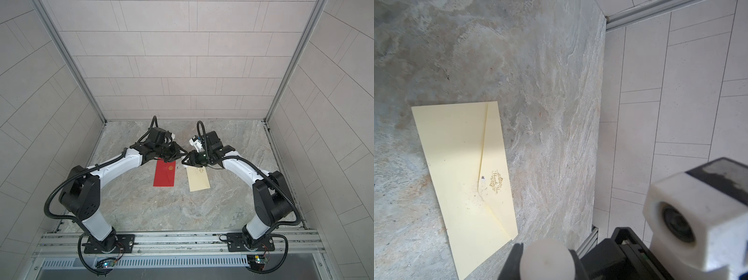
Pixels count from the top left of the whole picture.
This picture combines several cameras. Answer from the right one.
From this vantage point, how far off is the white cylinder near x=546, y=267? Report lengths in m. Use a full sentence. The depth of the white cylinder near x=546, y=267 is 0.066 meters.
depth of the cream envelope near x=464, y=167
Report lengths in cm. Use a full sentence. The range from the camera to the cream envelope near x=464, y=167 is 21.7 centimeters.
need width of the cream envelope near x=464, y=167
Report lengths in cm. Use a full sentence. The cream envelope near x=464, y=167 has a width of 10.5 centimeters.
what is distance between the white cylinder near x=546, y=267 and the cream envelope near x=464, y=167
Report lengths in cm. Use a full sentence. The real-world distance between the white cylinder near x=546, y=267 and the cream envelope near x=464, y=167 is approximately 18.4 centimeters.
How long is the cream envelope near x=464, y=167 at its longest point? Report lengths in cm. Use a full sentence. Measured along its longest side, the cream envelope near x=464, y=167 is about 21.9 centimeters.
